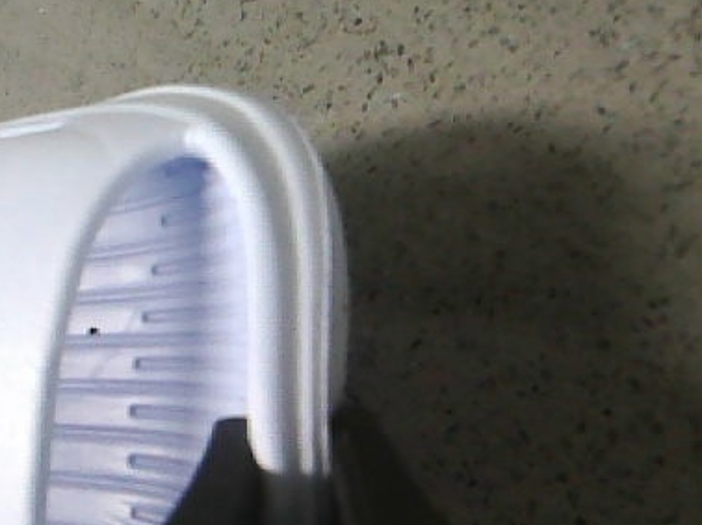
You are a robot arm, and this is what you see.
the point at (223, 422) z distance from camera (centimeters) = 11.0
farther from camera (the point at (121, 145) vs the point at (318, 104)) = point at (318, 104)
camera distance the point at (142, 80) minus the point at (262, 41) (centimeters) = 5.4
dist the point at (223, 422) to the point at (262, 41) (centimeters) = 21.1
the point at (491, 297) depth (from camera) (centimeters) = 20.3
the point at (394, 360) range from camera (centimeters) = 21.8
the point at (142, 80)–the point at (318, 104) distance (centimeters) = 11.5
